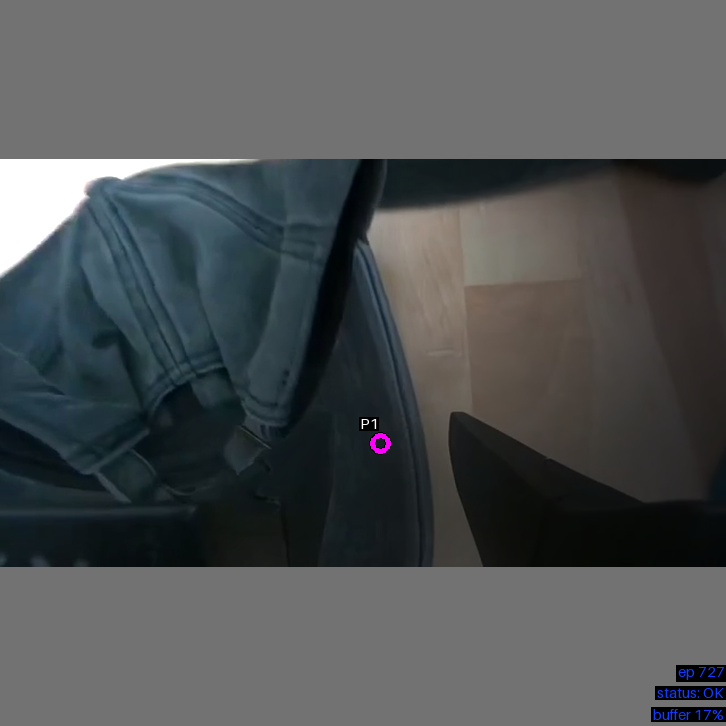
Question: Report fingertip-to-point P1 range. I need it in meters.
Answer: 0.019 m.

